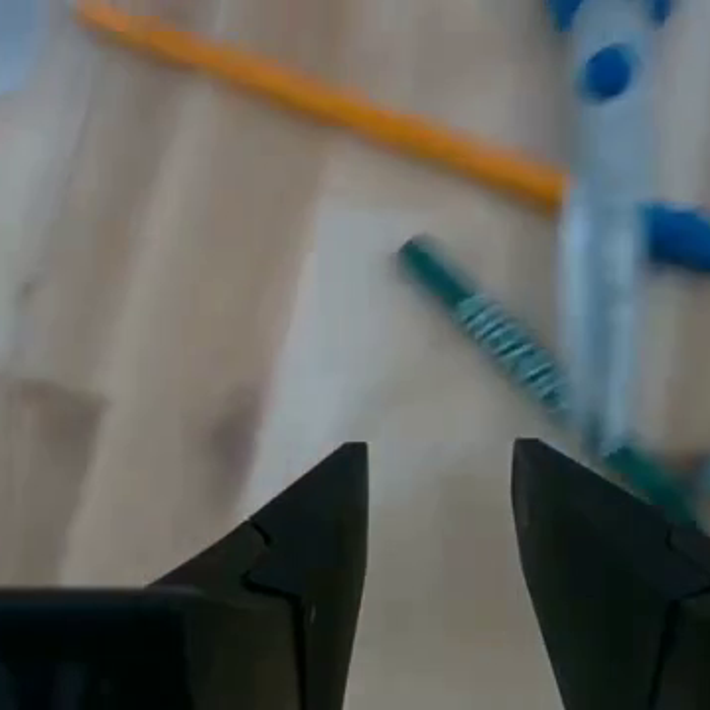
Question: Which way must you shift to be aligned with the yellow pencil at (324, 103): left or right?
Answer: Left.

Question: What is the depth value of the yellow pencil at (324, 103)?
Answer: Approximately 16.0 cm.

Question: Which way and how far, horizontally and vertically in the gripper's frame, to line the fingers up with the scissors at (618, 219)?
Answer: Right: 3.7 cm and up: 3.8 cm.

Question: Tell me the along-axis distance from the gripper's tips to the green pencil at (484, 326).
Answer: Approximately 3.7 cm.

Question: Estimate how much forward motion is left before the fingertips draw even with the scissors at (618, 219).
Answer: Approximately 3.6 cm.

